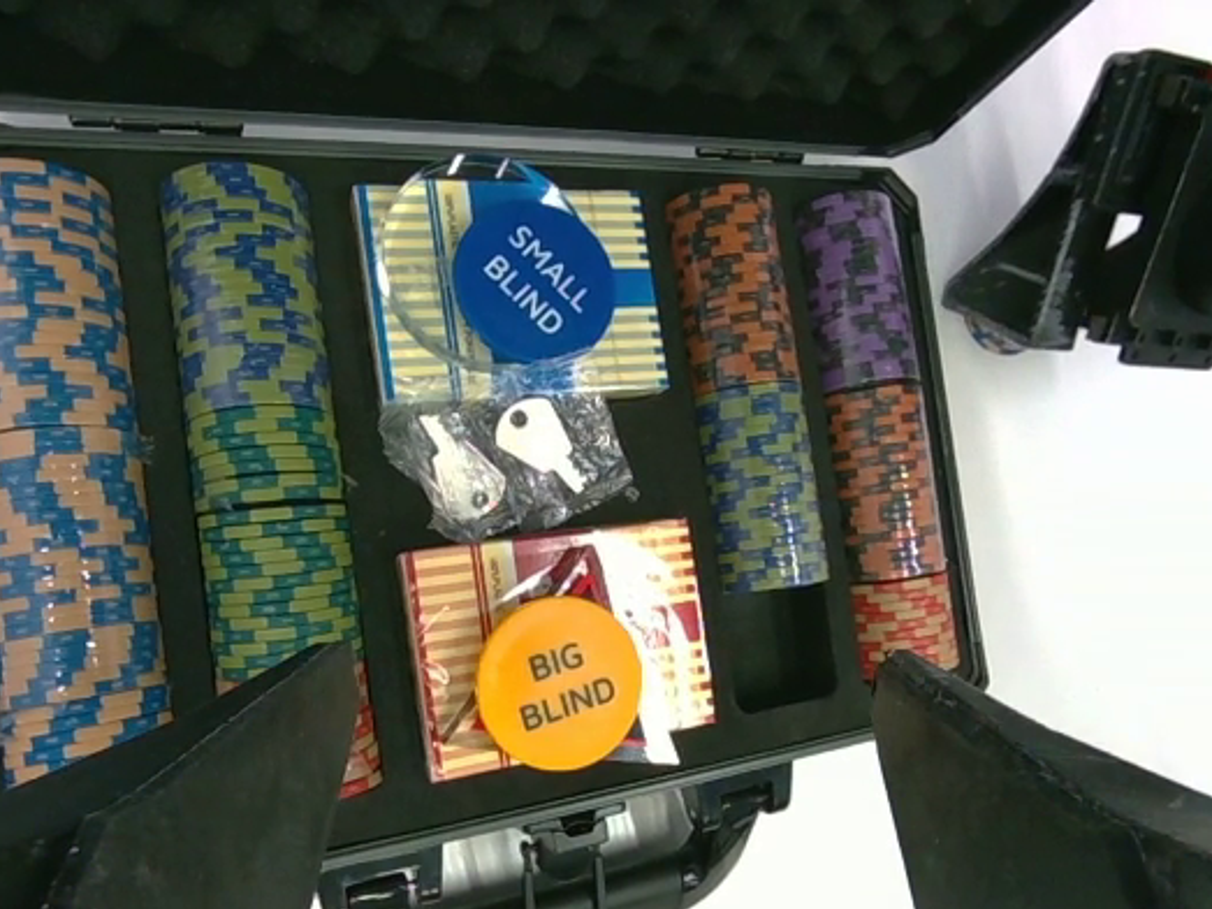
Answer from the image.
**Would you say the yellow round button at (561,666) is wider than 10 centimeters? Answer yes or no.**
No

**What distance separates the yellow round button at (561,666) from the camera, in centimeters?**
Approx. 25 centimeters

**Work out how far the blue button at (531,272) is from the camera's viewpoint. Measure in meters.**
Approx. 0.26 meters

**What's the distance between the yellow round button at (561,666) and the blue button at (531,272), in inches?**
Approx. 4 inches

